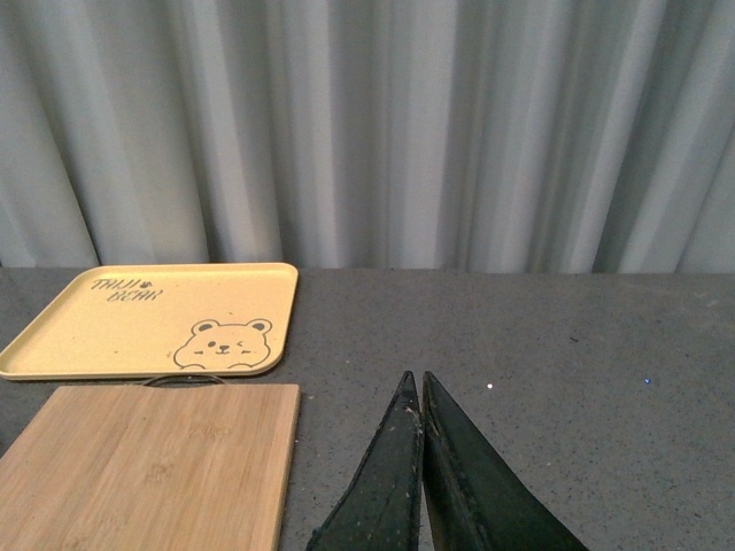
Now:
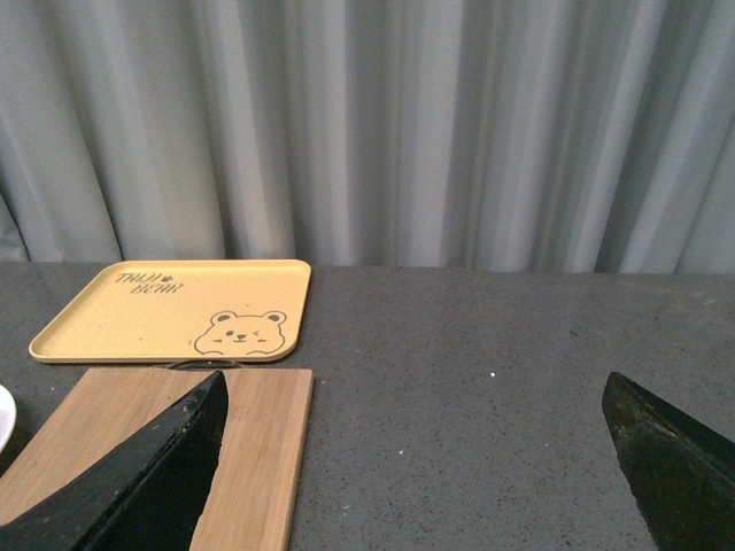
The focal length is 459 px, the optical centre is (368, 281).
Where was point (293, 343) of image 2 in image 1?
[279, 354]
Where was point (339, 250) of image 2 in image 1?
[327, 252]
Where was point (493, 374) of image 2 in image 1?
[490, 386]
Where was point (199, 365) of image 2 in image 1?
[178, 380]
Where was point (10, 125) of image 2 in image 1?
out of view
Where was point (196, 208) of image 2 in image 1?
[176, 210]
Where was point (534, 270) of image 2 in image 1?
[531, 270]
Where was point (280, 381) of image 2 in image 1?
[265, 398]
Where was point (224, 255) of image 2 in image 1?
[207, 258]
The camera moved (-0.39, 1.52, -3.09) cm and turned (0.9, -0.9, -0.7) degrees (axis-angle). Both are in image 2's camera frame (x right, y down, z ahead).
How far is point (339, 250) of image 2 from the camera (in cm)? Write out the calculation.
Match in image 1: (327, 252)
Lens distortion: small
Corrected for the turn = (327, 252) rotated by (-0.9, 0.9, 0.7) degrees = (335, 259)
Parallax in y = 259 - 250 = 9 px, too small to triangulate
Depth by eye ≈ 73.1 cm
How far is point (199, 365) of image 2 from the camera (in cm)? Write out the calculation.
Match in image 1: (178, 380)
Lens distortion: small
Corrected for the turn = (178, 380) rotated by (-0.9, 0.9, 0.7) degrees = (185, 385)
Parallax in y = 385 - 365 = 20 px
Pixels from centre = 385 - 281 = 104 px
Depth = (focal length * move down - pixels from centre * move ahead) / parallax = (459 * 1.52 - 104 * (-3.09)) / 20 = (697.68 - (-321.36)) / 20 = 1019.04 / 20 = 51.0 cm
